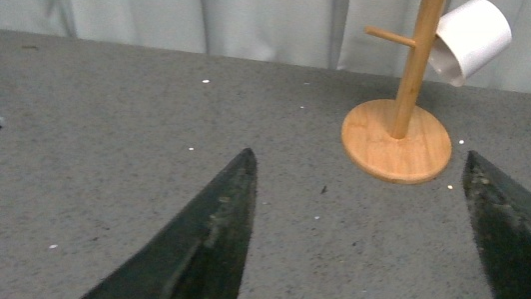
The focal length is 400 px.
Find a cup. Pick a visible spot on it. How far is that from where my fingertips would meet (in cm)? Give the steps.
Where the fingertips would meet: at (359, 163), depth: about 10.2 cm
Cup: at (473, 32), depth: about 38.6 cm
Forward = object depth - fingertip depth = 38.6 - 10.2 = 28.4 cm
Right of the fingertips: about 14.0 cm
Down from the fingertips: about -7.5 cm
Total distance = sqrt(forward^2 + right^2 + down^2) = sqrt(28.4^2 + 14.0^2 + (-7.5)^2) = 32.5 cm
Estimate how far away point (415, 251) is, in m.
0.365
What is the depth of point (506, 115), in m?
0.543
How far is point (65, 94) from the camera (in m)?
0.494
